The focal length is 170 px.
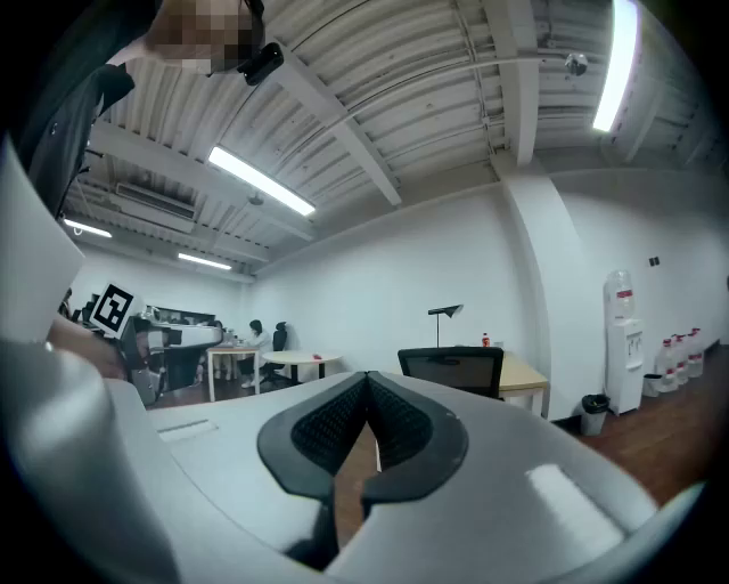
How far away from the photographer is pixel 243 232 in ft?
10.539

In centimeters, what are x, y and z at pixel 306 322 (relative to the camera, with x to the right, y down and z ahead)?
(-111.0, 63.6, 298.7)

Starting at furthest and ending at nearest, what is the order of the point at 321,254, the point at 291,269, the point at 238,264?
the point at 238,264 → the point at 291,269 → the point at 321,254

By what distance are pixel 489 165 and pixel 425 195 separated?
975 mm

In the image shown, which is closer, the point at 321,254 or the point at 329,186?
the point at 329,186

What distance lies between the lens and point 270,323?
3659mm

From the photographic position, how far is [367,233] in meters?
2.599

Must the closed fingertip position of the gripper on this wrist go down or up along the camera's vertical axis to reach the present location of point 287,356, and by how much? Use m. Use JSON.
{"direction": "down", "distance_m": 0.752}

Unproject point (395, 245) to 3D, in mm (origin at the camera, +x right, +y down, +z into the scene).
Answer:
(379, -567, 2301)

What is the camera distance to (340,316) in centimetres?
261.1

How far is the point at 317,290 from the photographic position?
296.9cm

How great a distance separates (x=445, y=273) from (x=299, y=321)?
265.8 cm

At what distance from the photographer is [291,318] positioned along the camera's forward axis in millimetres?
3250

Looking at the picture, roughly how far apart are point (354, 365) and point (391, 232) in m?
1.975

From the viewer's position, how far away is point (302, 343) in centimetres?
296.4

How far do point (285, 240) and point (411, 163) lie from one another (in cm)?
315.5

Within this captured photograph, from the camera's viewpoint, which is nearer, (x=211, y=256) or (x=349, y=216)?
(x=349, y=216)

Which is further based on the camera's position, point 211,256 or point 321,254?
point 211,256

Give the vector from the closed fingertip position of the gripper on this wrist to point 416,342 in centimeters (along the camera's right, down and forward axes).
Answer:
(58.0, 60.8, 184.5)

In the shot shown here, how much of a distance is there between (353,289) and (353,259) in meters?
0.470

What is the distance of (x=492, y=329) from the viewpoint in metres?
1.541

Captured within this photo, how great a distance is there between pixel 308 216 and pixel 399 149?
1960mm

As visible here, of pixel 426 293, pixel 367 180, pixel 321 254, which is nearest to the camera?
pixel 426 293

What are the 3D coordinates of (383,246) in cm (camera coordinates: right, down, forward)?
(21.5, -57.3, 240.1)

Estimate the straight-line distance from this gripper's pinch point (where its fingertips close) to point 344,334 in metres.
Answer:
2.518

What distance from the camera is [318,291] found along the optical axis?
2.948 metres

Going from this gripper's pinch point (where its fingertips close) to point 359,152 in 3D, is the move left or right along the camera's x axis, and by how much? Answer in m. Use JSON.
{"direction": "left", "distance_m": 0.082}
